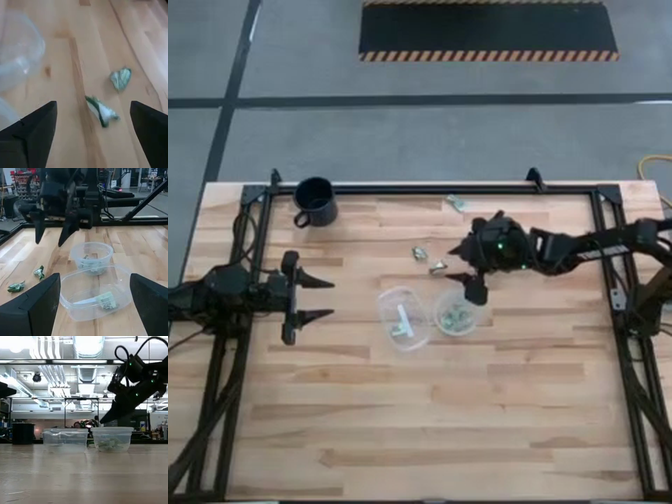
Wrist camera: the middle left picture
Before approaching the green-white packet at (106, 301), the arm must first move 0.034 metres right and 0.121 metres down.
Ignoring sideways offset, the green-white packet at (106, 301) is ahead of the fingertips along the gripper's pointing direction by 0.133 metres.
